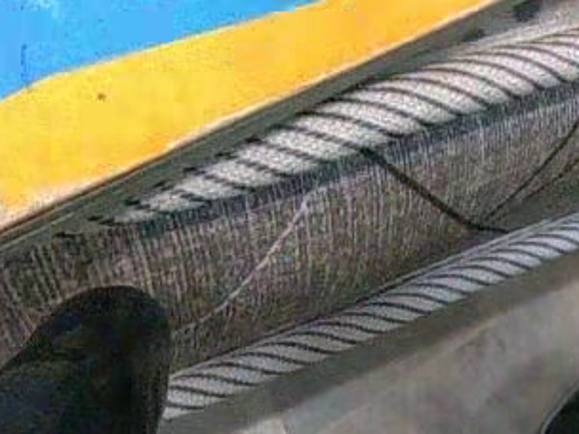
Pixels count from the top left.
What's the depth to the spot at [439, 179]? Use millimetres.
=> about 148mm
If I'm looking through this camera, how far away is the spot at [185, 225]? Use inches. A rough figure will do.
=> about 5in
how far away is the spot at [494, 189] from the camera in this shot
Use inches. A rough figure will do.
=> about 6in
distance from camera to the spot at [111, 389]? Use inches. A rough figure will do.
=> about 3in
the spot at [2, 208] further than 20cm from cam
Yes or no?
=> no
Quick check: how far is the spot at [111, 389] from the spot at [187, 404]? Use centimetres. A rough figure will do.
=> about 9cm
